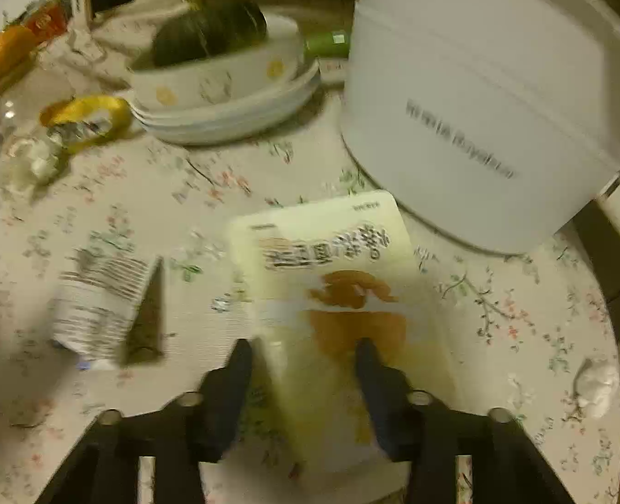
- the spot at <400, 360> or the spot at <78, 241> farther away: The spot at <78, 241>.
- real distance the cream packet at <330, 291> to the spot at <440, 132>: 10 cm.
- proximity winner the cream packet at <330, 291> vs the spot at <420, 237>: The cream packet at <330, 291>.
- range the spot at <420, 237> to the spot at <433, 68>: 11 cm.
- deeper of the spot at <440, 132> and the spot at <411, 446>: The spot at <440, 132>.
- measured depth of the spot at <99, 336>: 10 cm.
